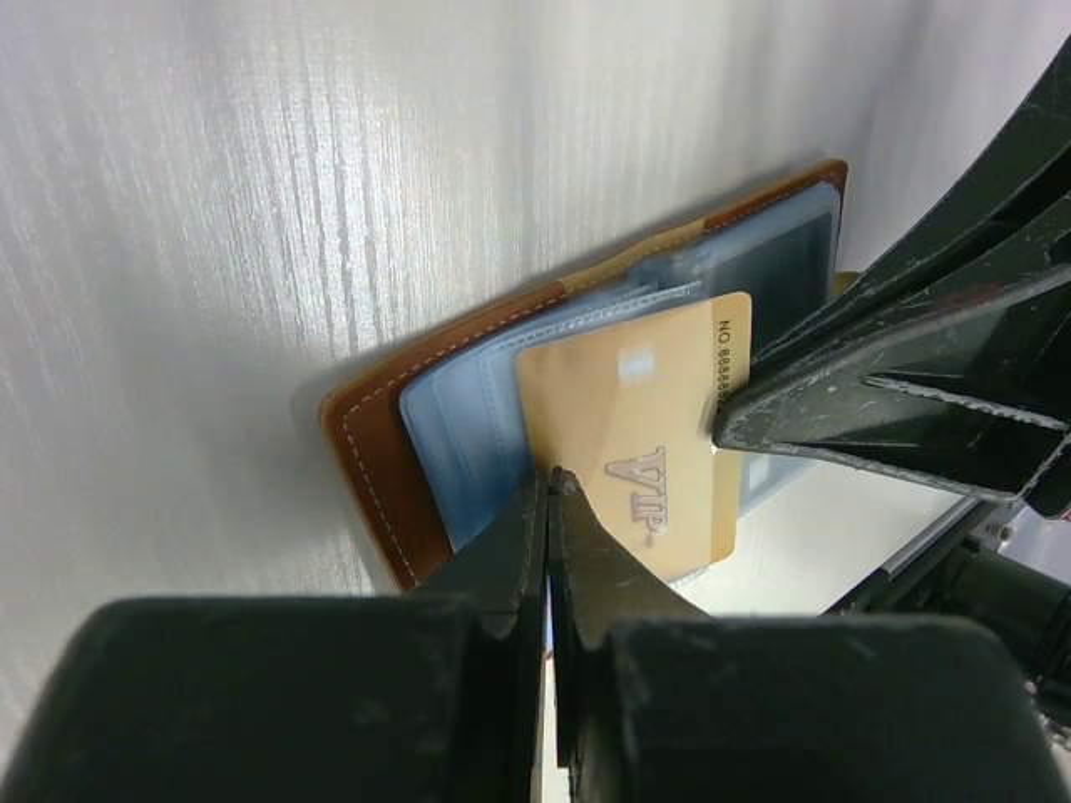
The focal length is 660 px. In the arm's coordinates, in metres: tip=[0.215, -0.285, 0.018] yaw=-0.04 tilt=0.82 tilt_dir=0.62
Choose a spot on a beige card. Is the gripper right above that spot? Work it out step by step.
Beige card: at (620, 400)
Where the gripper would land: (526, 473)
Offset right in the image ≈ 0.017 m
Offset up in the image ≈ 0.018 m
Image right, in the arm's axes = (cos(yaw), sin(yaw)) = (cos(-0.04), sin(-0.04)) = (0.999, -0.040)
Image up, in the arm's axes = (-sin(yaw), cos(yaw)) = (0.040, 0.999)
Move = offset right × image right + offset up × image up = 0.017 × (0.999, -0.040) + 0.018 × (0.040, 0.999) = (0.018, 0.017) m
New position = tip + move = (0.215, -0.285) + (0.018, 0.017) = (0.233, -0.268) m
Length of the move = √(0.018² + 0.017²) = 0.025 m
Lined up (within 0.02 m)? 0.025 ≥ 0.02, so no
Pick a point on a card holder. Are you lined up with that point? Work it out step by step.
Card holder: at (362, 422)
Where the gripper would land: (526, 473)
Offset right in the image ≈ -0.039 m
Offset up in the image ≈ 0.026 m
Image right, in the arm's axes = (cos(yaw), sin(yaw)) = (cos(-0.04), sin(-0.04)) = (0.999, -0.040)
Image up, in the arm's axes = (-sin(yaw), cos(yaw)) = (0.040, 0.999)
Move = offset right × image right + offset up × image up = -0.039 × (0.999, -0.040) + 0.026 × (0.040, 0.999) = (-0.038, 0.028) m
New position = tip + move = (0.215, -0.285) + (-0.038, 0.028) = (0.177, -0.257) m
Length of the move = √((-0.038)² + 0.028²) = 0.047 m
Lined up (within 0.02 m)? 0.047 ≥ 0.02, so no
